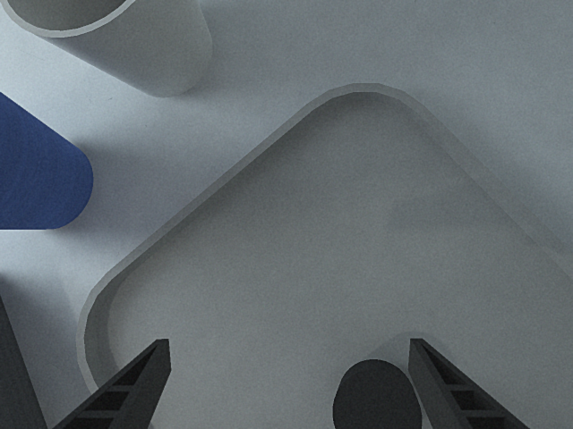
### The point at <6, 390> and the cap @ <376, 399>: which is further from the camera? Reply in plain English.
The point at <6, 390> is further.

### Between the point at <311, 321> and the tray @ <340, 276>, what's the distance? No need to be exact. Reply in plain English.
I get 26 mm.

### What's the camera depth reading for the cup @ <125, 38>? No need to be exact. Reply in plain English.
Close to 174 mm.

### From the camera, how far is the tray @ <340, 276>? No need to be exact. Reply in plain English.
203 mm or so.

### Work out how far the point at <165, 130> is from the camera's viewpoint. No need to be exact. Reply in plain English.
Roughly 239 mm.

